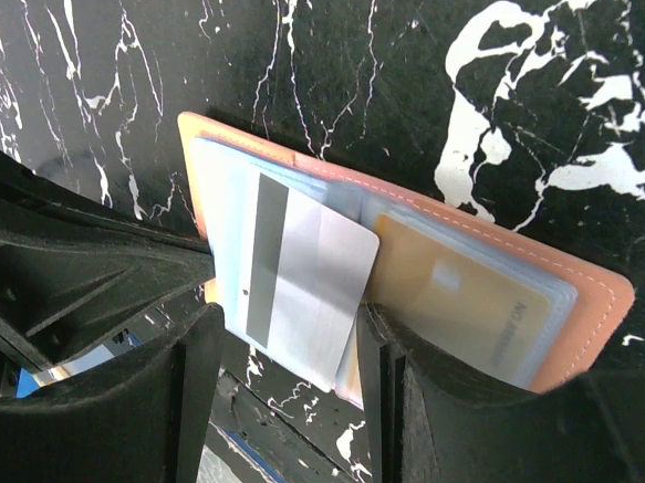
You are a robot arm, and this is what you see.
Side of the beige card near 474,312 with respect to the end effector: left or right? Right, that's it.
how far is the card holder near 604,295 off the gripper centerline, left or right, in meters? Should be 0.076 meters right.
